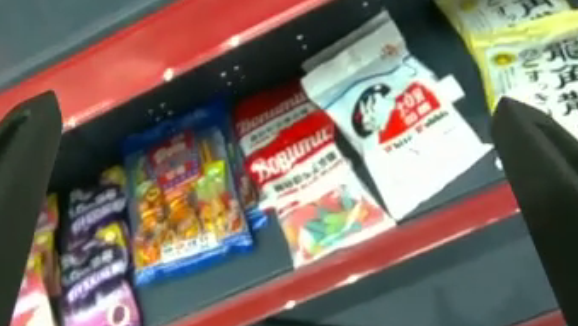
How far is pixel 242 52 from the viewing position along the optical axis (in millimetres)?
763

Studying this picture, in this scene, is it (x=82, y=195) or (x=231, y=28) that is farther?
(x=82, y=195)

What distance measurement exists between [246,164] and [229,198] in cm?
4.8

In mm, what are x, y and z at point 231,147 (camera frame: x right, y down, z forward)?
(-78, -20, 757)

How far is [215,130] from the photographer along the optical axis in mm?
766

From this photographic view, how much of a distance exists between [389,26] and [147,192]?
38.3 cm

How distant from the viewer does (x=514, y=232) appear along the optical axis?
1000 millimetres

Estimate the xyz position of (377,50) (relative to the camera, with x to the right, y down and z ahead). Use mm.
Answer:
(112, -142, 719)

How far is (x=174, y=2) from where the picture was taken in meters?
0.324

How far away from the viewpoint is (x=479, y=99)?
691 mm

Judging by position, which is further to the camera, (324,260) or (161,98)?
(161,98)

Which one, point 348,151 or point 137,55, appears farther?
point 348,151

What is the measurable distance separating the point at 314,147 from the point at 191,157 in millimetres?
175

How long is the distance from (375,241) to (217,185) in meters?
0.209

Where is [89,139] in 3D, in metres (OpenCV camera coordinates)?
(-0.290, -0.034, 0.797)

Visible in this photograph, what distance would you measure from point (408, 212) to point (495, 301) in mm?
401

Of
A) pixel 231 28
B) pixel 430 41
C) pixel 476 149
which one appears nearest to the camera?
pixel 231 28

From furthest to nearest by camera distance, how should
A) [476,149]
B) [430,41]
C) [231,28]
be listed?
[430,41] > [476,149] > [231,28]

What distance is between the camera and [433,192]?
65.1 centimetres

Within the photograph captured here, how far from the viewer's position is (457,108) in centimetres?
69.7

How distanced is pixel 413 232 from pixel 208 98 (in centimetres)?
34.0

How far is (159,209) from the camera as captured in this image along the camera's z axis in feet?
2.379

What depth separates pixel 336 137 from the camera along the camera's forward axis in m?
0.721
